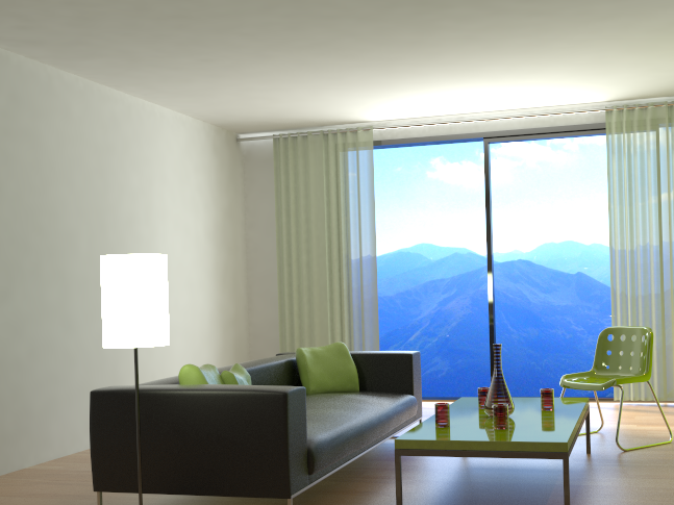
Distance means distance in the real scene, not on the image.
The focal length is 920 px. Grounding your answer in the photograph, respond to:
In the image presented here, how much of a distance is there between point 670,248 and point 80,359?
4884 mm

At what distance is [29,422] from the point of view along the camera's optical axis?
5.93 meters

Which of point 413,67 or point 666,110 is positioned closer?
point 413,67

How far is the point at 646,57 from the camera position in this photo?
650cm

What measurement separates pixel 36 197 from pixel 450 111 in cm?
380

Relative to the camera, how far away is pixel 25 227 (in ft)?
19.7

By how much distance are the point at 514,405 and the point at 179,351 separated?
3689 millimetres

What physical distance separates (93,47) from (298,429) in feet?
9.92

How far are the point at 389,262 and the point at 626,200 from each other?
22.8 ft

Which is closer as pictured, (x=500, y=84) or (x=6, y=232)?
(x=6, y=232)

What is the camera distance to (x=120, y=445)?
14.2ft

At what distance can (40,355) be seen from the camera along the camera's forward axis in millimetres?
6074

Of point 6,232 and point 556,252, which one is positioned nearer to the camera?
point 6,232

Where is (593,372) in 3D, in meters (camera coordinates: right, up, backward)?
(1.77, -0.83, -6.30)

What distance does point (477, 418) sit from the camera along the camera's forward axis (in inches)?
195

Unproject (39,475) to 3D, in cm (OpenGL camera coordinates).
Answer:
(-180, -135, -561)

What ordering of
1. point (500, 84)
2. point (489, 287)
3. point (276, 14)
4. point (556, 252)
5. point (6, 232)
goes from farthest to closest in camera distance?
point (556, 252)
point (489, 287)
point (500, 84)
point (6, 232)
point (276, 14)

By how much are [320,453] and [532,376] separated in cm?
1051

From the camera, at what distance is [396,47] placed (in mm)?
6070

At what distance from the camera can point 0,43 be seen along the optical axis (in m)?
5.77

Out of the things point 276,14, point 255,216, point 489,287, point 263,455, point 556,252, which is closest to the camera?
point 263,455

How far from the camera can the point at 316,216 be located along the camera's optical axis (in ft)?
29.1

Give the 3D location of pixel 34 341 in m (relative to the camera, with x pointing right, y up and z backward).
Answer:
(-1.95, -0.58, -6.03)
